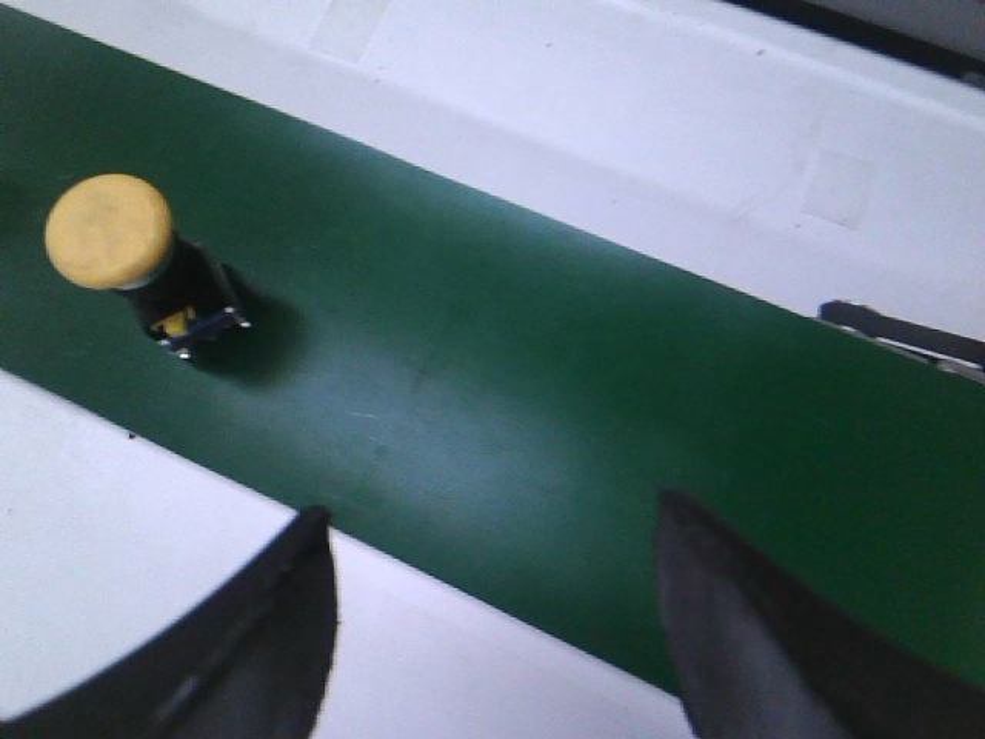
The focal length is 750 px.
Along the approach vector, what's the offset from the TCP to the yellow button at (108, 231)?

13.1cm

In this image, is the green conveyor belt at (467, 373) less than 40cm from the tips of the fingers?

Yes

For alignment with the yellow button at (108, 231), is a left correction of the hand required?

Yes

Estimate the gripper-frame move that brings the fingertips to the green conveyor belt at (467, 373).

1.0cm left, then 3.9cm down, then 17.3cm forward

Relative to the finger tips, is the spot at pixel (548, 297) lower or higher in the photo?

Higher

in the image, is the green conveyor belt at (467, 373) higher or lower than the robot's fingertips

Higher

